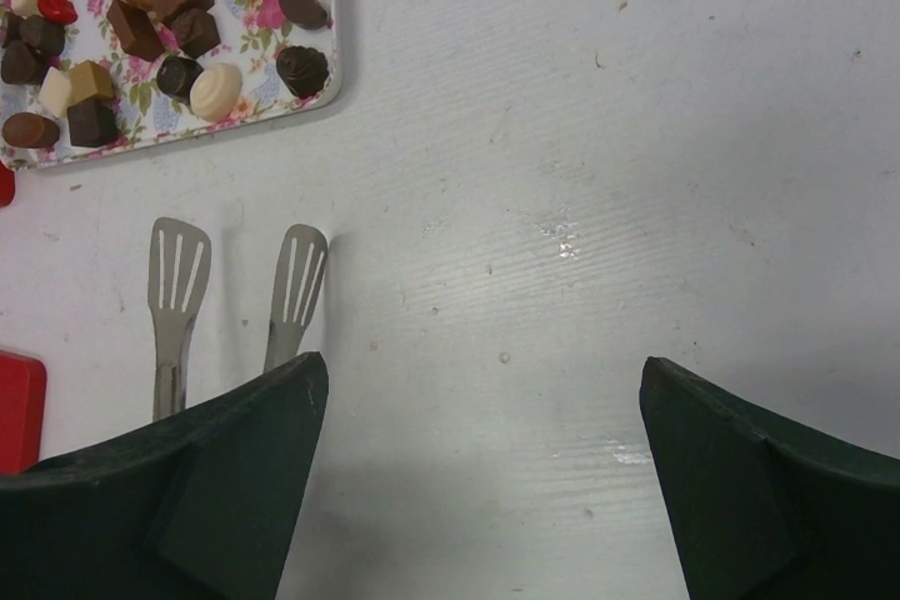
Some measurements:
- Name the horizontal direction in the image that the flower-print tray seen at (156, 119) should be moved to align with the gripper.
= right
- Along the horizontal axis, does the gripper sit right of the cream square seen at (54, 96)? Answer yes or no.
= Yes
